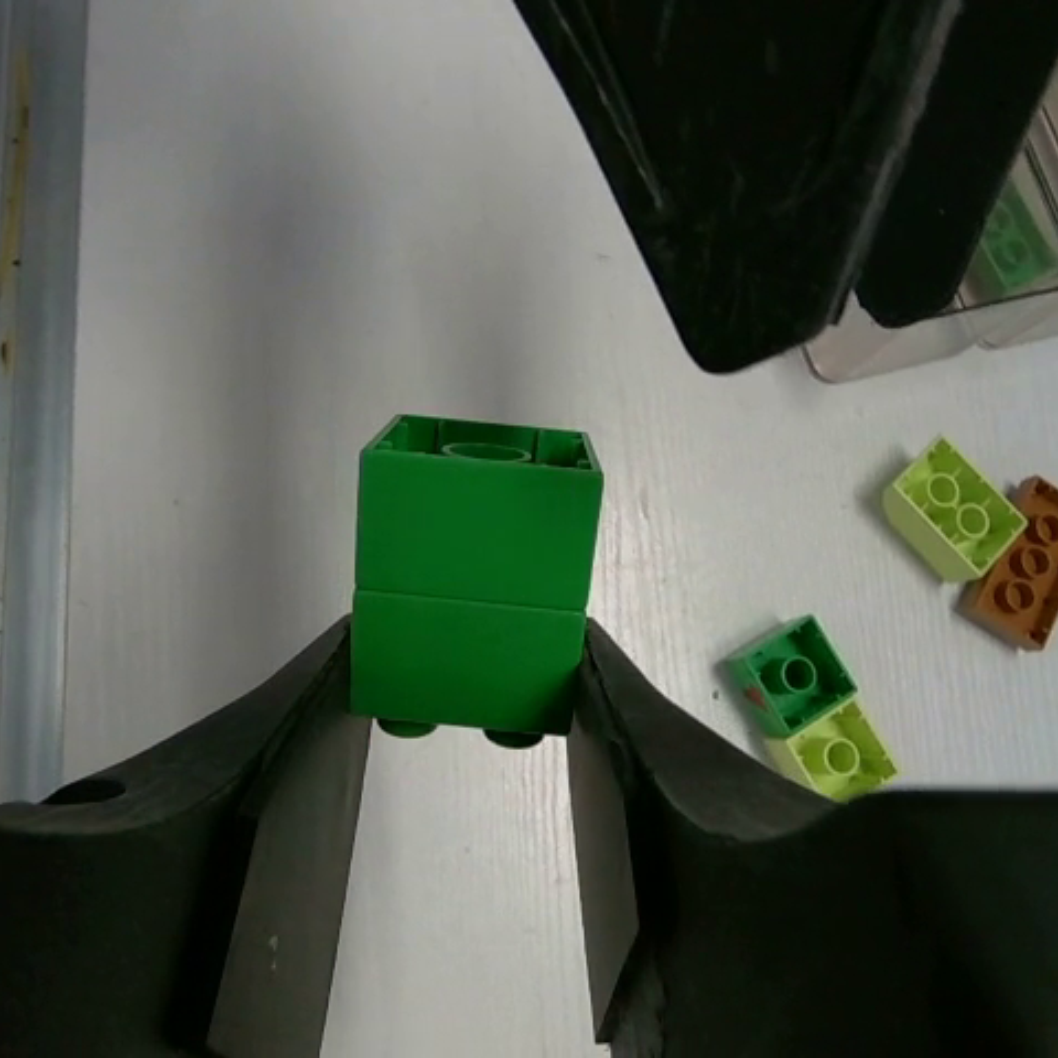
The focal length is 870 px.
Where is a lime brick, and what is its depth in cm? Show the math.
Location: (953, 503)
Edges: (904, 468), (996, 560)
Size in pixels = √((996 − 904)² + (560 − 468)²) = 130 px
Actual size ≈ 4.8 cm
Distance from the camera = focal length × actual size ÷ size in pixels = 870 × 4.8 ÷ 130 = 32.1 cm
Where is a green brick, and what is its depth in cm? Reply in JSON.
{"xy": [472, 552], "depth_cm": 11.4}
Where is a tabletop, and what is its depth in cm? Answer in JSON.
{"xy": [241, 265], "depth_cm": 33.1}
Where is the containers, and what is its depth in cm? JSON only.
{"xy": [1045, 265], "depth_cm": 34.0}
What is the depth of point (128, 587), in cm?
30.2
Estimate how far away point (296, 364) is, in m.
0.33
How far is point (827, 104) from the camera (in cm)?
7.0
